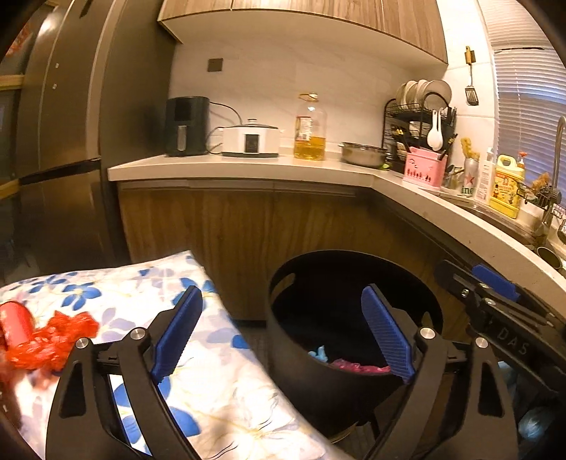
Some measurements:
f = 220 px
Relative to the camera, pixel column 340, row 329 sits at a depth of thirty-nine centimetres.
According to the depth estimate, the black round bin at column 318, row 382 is seventeen centimetres from the camera.
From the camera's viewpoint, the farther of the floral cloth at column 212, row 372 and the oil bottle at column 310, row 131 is the oil bottle.
